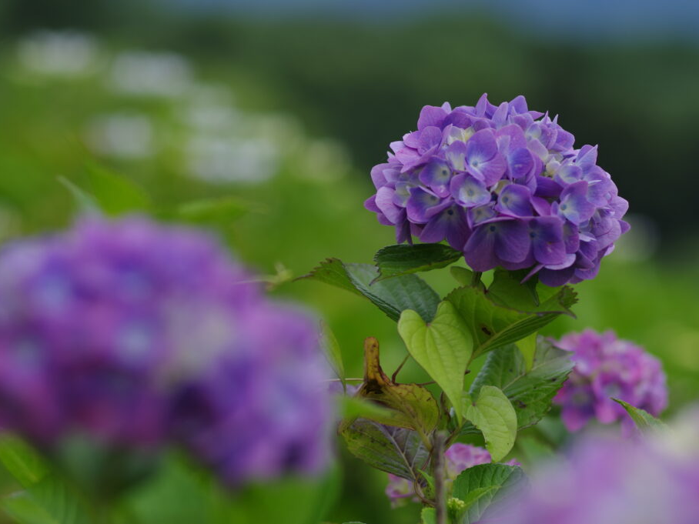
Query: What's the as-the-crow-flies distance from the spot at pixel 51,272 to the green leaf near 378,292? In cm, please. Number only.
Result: 30.5
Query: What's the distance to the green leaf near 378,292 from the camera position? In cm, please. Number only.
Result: 80.4
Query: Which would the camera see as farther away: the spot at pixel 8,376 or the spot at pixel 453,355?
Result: spot at pixel 453,355
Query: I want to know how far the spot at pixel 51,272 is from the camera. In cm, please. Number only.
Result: 53.6
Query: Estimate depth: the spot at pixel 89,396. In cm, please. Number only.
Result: 51.9
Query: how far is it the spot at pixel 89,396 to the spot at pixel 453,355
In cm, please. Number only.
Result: 28.0
